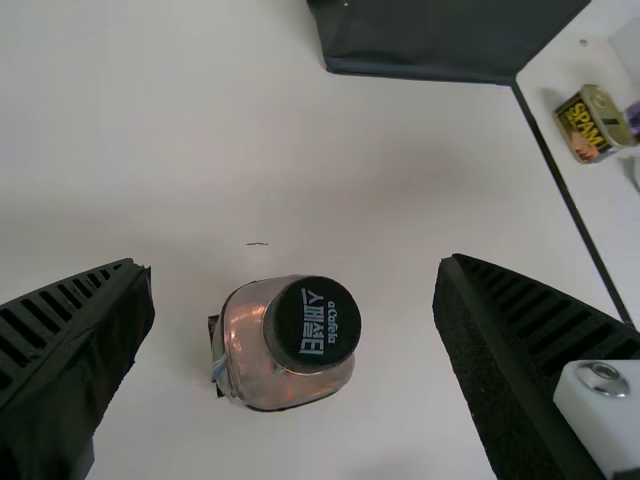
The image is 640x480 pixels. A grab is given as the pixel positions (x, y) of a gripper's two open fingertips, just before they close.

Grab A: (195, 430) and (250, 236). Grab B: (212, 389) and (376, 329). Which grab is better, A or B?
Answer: B

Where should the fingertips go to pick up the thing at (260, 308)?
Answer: [[266, 439], [299, 248]]

